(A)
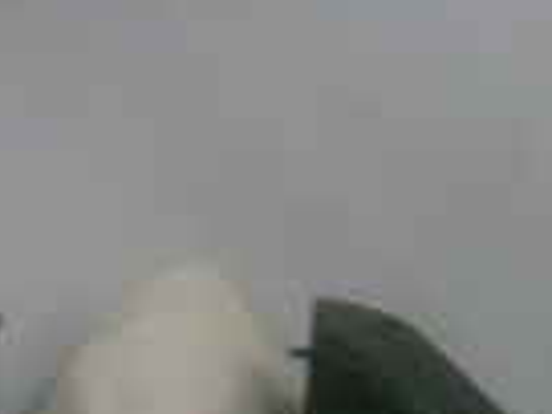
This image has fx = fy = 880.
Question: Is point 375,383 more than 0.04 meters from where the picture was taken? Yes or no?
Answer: yes

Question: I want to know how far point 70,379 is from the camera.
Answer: 0.095 meters

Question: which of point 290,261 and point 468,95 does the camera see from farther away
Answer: point 468,95

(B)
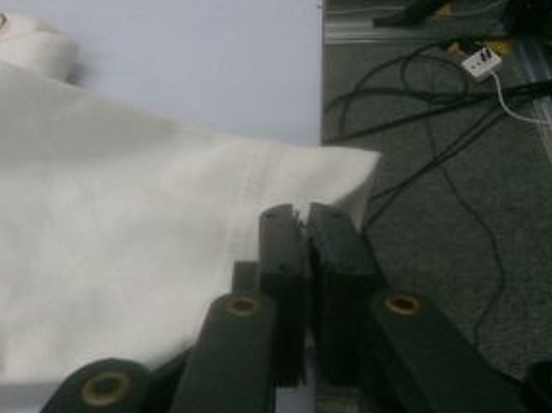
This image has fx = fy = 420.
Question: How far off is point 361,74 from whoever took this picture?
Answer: 1.125 meters

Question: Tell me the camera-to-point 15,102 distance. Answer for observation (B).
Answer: 0.102 meters

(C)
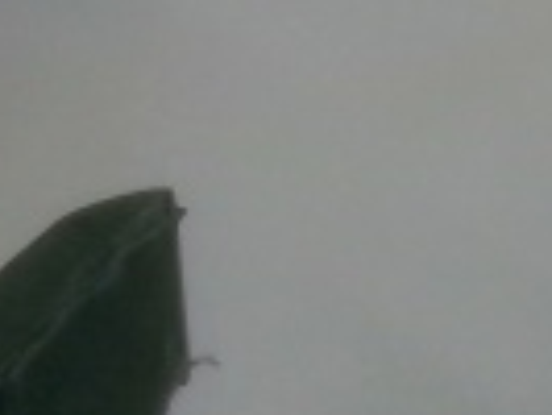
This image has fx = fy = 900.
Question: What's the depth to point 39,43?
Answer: 0.309 meters

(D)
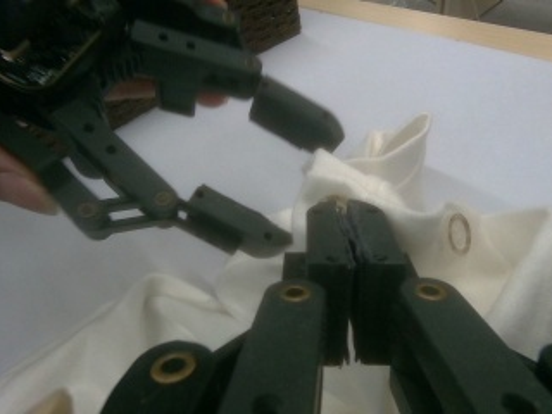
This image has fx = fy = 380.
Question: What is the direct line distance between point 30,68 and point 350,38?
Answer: 0.373 meters

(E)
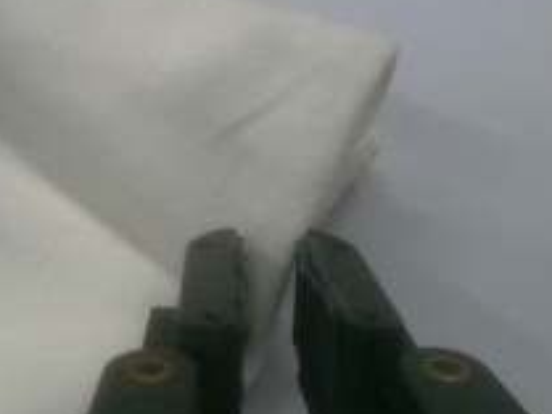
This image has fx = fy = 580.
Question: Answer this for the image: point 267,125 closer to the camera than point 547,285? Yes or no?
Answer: yes

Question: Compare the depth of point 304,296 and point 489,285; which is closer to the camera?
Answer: point 304,296

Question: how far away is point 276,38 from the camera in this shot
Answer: 0.099 meters

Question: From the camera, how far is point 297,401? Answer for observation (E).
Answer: 0.119 meters

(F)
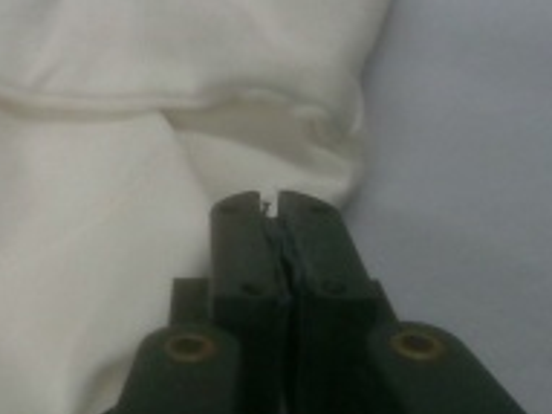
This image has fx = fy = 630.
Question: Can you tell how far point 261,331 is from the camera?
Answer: 0.078 meters

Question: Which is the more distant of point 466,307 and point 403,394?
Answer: point 466,307

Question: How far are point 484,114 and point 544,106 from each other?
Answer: 0.013 meters

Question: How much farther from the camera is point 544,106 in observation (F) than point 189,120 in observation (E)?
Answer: 0.044 meters

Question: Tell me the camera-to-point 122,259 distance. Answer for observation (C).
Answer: 0.086 meters

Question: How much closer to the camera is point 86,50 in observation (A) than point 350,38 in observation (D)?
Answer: 0.276 meters

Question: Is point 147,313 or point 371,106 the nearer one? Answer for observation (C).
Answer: point 147,313

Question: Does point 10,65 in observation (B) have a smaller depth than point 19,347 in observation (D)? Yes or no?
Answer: yes

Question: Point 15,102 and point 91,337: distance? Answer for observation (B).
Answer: 0.062 meters

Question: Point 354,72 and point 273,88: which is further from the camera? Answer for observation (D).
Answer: point 354,72

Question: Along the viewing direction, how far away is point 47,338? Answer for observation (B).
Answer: 0.086 meters

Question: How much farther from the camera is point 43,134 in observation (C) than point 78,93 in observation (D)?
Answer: 0.135 meters

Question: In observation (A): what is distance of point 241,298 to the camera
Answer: 0.117 meters

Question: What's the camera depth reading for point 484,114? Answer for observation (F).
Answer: 0.142 meters

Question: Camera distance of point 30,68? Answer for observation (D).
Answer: 0.126 meters

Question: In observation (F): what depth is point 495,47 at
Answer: 0.149 meters

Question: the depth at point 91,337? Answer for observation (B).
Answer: 0.087 meters

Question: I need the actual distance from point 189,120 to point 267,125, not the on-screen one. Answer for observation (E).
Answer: 0.013 meters

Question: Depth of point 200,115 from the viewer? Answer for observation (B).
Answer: 0.146 meters

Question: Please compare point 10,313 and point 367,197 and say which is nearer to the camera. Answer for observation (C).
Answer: point 10,313

